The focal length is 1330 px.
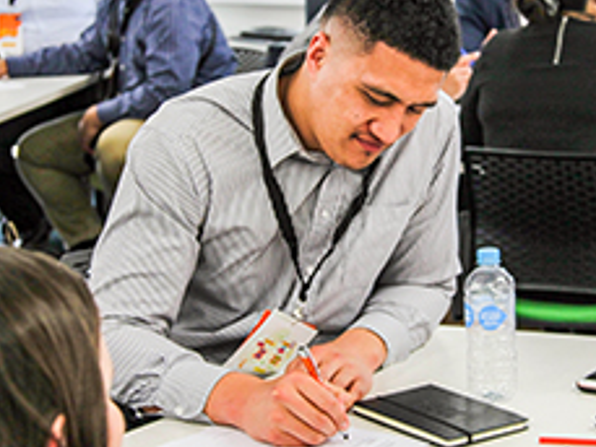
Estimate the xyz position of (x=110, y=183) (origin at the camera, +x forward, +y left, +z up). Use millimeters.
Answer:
(5194, 715, 157)

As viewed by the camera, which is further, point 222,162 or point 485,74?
point 485,74

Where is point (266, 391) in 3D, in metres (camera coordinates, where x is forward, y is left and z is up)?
(1.97, 0.04, -0.24)

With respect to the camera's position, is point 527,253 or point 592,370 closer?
point 592,370

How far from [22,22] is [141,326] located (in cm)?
405

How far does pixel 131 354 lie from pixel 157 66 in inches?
126

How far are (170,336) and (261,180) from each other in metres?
0.31

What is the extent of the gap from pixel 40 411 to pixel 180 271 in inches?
43.9

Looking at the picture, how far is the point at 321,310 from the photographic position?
7.62 feet

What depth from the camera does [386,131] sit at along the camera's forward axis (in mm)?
2134

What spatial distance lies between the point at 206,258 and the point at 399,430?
0.49m

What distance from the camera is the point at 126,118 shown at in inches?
206

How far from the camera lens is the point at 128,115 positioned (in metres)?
5.23

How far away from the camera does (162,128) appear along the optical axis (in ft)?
7.28

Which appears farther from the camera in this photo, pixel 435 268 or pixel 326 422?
pixel 435 268

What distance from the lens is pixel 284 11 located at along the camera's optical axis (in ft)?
23.1

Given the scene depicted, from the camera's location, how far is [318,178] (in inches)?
89.0

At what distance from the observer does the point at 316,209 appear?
228 cm

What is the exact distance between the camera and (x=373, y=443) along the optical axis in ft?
6.32

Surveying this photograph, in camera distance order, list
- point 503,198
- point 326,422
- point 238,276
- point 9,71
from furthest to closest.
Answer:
point 9,71 → point 503,198 → point 238,276 → point 326,422

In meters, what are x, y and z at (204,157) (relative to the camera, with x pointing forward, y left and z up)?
(2.21, 0.15, 0.11)

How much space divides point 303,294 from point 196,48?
3.09m

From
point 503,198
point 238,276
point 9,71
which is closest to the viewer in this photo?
point 238,276
